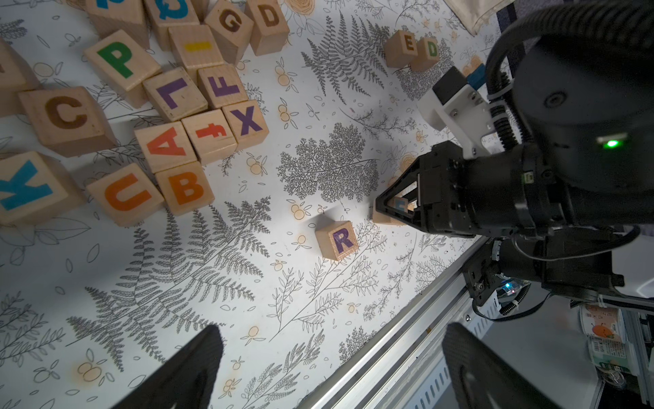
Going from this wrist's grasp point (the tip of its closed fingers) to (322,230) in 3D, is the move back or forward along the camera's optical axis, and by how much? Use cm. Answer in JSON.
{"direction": "forward", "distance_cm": 14.2}

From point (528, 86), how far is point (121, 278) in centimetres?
27.5

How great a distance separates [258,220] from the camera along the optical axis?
0.723 feet

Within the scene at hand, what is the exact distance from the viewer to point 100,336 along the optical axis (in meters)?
0.161

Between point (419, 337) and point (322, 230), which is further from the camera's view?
point (419, 337)

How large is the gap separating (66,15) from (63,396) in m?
0.245

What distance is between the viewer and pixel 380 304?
0.286 meters

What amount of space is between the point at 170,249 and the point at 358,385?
23.9 centimetres

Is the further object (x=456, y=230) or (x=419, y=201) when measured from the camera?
(x=419, y=201)

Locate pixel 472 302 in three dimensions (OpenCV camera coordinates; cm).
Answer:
(23.2, 15.2, 37.4)

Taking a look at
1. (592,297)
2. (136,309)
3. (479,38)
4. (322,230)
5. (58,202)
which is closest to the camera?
(58,202)

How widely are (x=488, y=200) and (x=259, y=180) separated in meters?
0.196

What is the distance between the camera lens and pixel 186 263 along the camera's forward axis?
0.189 m

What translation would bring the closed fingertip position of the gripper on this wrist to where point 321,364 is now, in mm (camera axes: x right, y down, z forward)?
(-9, 108, 145)

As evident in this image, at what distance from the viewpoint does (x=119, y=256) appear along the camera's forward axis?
16.9 centimetres

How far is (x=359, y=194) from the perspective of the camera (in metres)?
0.283

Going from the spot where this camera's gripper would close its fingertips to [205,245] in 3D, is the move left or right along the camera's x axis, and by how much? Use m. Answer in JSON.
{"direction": "left", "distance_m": 0.107}

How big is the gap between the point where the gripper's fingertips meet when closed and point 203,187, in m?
0.138

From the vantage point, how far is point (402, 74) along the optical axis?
339 mm

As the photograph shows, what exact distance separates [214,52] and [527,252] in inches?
19.19

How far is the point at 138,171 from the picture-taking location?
0.155m

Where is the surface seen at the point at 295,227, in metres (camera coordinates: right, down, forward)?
(-0.036, 0.024, 0.238)

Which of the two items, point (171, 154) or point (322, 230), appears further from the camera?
point (322, 230)

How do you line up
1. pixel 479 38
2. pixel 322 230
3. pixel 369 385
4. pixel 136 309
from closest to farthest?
pixel 136 309 → pixel 322 230 → pixel 369 385 → pixel 479 38

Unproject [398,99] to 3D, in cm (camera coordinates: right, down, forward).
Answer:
(9.8, -14.0, 33.0)

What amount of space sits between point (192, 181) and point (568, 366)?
83.6cm

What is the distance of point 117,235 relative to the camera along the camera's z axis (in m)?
0.169
